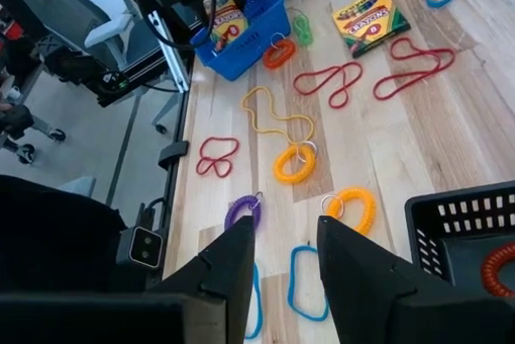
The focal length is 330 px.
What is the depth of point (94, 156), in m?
2.70
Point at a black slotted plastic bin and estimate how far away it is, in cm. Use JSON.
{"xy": [467, 221], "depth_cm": 23.7}
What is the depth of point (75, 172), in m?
2.75
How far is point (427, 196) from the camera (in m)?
0.23
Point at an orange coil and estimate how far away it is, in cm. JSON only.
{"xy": [296, 177], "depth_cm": 36.1}
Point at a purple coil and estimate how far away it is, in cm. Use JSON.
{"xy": [248, 200], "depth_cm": 38.3}
